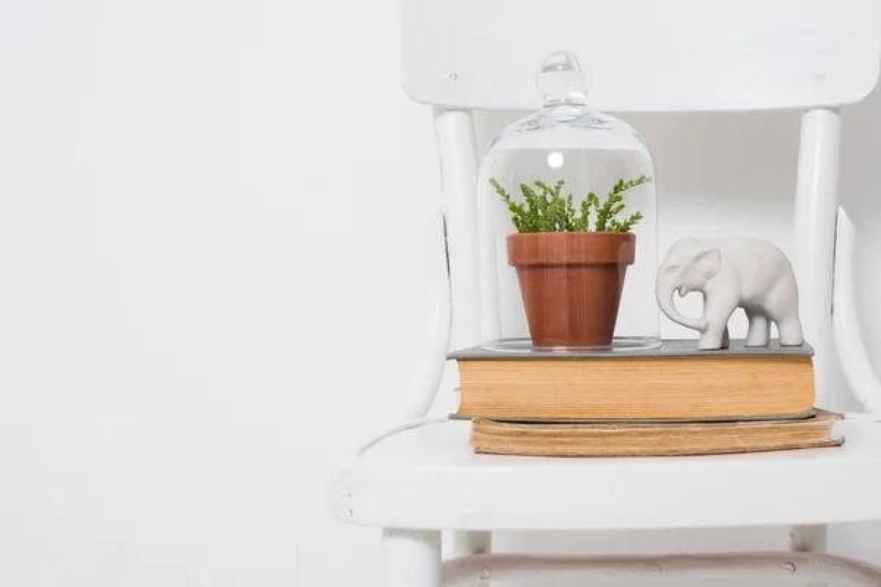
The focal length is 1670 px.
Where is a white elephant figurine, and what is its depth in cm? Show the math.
Pixel: (731, 289)
Edges: (660, 267), (798, 310)
Size in pixels = √((798 − 660)² + (310 − 267)²) = 145 px
Physical size ≈ 9.5 cm
Distance from the camera = focal length × physical size / size in pixels = 1670 × 9.5 / 145 = 109.4 cm
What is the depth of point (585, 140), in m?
1.237
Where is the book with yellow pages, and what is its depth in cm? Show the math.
Pixel: (655, 436)
Edges: (470, 439), (840, 436)
Size in pixels = √((840 − 470)² + (439 − 436)²) = 370 px
Physical size ≈ 22.6 cm
Distance from the camera = focal length × physical size / size in pixels = 1670 × 22.6 / 370 = 102.0 cm
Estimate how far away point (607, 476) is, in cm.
97.8
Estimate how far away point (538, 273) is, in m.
1.124
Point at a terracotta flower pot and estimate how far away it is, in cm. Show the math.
Pixel: (571, 283)
Edges: (566, 345), (576, 232)
Size in pixels = √((576 − 566)² + (345 − 232)²) = 113 px
Physical size ≈ 7.6 cm
Distance from the camera = focal length × physical size / size in pixels = 1670 × 7.6 / 113 = 112.3 cm
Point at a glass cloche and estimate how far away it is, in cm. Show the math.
Pixel: (567, 228)
Edges: (561, 52), (573, 351)
Size in pixels = √((573 − 561)² + (351 − 52)²) = 299 px
Physical size ≈ 21.8 cm
Distance from the camera = focal length × physical size / size in pixels = 1670 × 21.8 / 299 = 121.8 cm
